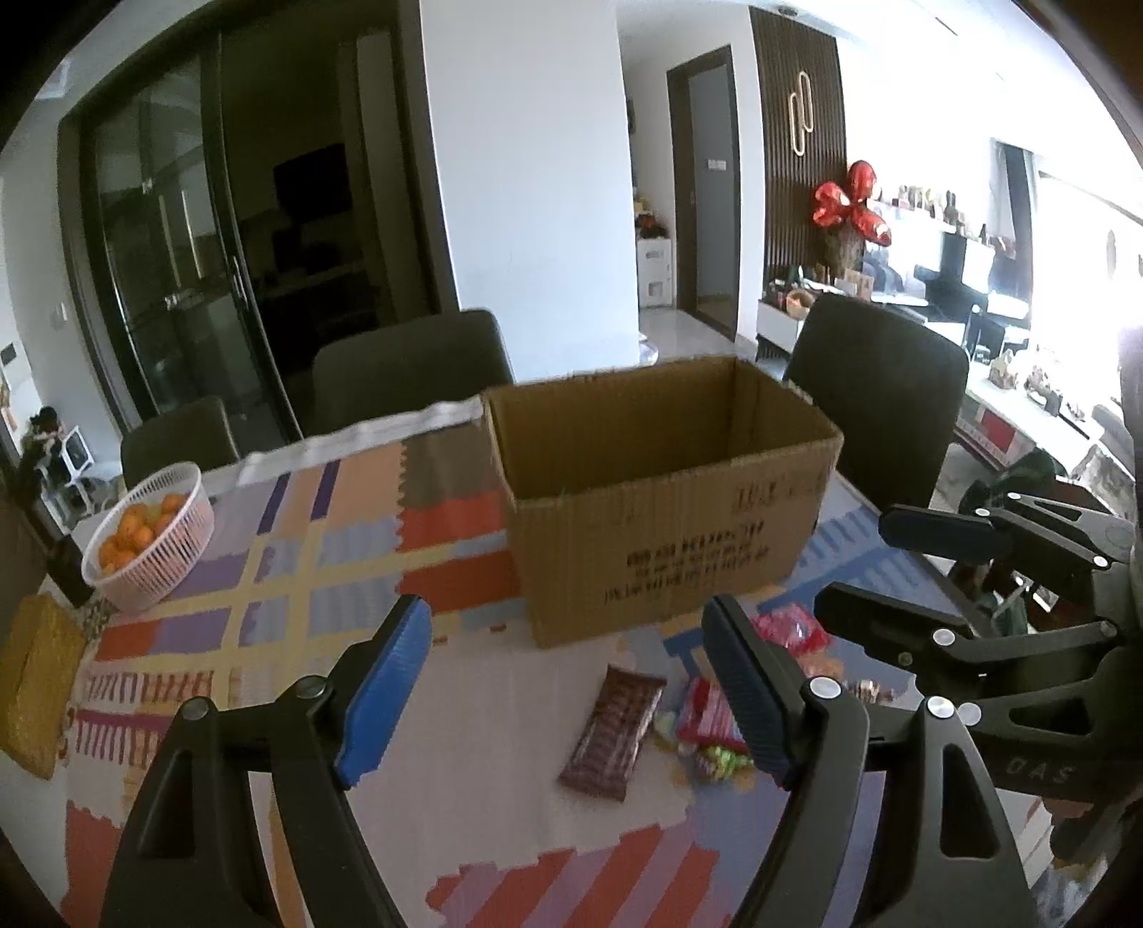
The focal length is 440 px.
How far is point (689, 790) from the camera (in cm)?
22.5
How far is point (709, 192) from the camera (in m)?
2.737
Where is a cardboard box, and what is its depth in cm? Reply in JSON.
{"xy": [665, 514], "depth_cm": 25.4}
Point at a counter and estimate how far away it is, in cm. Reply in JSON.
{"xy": [286, 571], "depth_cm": 40.7}
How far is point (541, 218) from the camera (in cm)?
117.6
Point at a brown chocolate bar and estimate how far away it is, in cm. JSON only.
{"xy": [611, 732], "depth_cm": 25.7}
